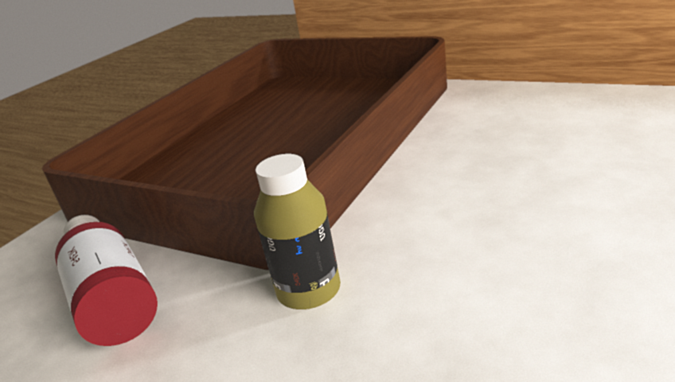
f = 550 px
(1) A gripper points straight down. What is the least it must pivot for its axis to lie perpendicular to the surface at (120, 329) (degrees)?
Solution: About 90°
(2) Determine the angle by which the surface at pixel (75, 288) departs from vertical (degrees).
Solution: About 48°
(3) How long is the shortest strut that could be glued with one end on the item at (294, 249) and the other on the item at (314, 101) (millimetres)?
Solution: About 5 millimeters
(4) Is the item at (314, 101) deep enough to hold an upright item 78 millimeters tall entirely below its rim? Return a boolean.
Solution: False
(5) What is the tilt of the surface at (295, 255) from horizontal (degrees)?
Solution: About 90°
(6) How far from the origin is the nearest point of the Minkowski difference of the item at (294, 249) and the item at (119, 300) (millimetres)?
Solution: About 77 millimeters
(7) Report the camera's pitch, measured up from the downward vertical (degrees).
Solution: About 60°
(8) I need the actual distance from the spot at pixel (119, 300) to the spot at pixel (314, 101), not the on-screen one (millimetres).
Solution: About 399 millimeters
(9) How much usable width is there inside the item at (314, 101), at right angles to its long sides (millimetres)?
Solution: About 260 millimeters
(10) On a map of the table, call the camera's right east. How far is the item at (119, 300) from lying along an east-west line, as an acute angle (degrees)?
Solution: About 57°
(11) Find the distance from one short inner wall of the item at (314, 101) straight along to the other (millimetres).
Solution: About 379 millimeters
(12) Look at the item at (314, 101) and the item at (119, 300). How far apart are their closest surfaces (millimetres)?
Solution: About 16 millimeters
